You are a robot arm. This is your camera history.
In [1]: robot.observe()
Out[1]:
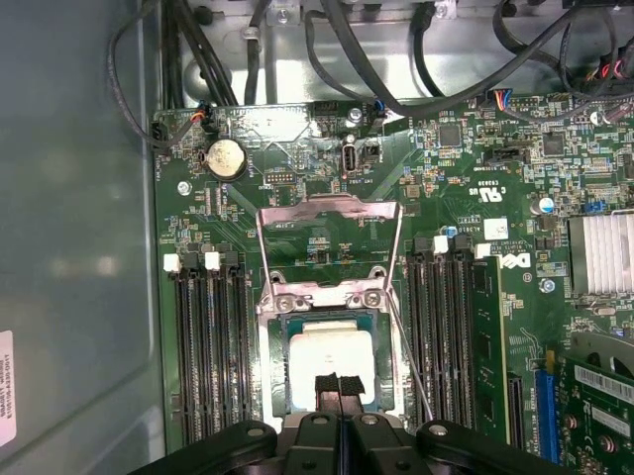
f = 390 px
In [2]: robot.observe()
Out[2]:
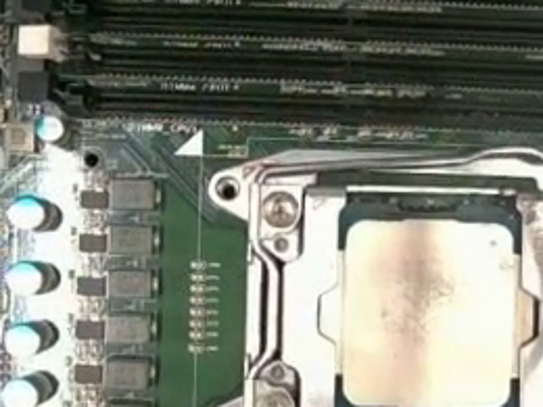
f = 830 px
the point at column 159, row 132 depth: 7.9 in
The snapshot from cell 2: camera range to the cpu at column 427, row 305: 7.4 in
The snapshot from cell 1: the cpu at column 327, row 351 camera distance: 8.1 in
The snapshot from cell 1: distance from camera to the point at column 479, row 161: 8.6 in
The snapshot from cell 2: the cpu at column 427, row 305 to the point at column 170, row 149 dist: 2.8 in
